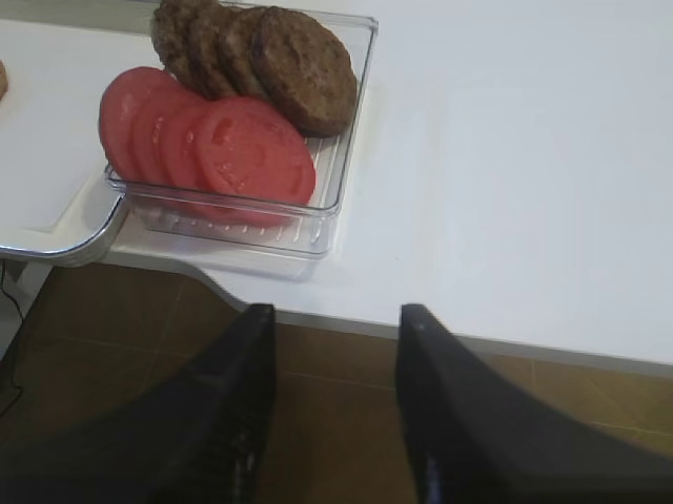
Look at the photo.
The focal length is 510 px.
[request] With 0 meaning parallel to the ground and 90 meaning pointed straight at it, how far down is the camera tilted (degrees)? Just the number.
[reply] 56
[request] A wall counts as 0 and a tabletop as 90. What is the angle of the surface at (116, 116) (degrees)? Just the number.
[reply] 52
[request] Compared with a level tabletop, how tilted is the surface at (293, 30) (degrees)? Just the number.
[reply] 44
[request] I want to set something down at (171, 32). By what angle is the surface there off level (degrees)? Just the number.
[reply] 21
